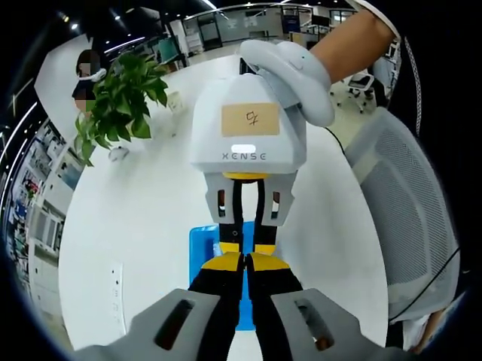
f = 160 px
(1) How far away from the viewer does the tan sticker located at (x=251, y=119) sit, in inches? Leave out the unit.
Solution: 2.6
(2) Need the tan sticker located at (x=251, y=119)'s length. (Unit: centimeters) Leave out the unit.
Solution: 2.5
